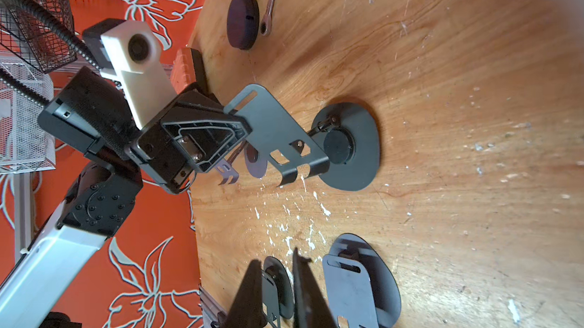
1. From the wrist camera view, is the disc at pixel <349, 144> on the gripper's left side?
no
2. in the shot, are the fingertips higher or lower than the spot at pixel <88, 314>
higher
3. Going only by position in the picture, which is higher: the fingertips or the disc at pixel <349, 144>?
the disc at pixel <349, 144>
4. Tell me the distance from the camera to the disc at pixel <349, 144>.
~24.2 centimetres
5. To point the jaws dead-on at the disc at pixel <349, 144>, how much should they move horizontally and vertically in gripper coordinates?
right: 7.1 centimetres, down: 2.8 centimetres
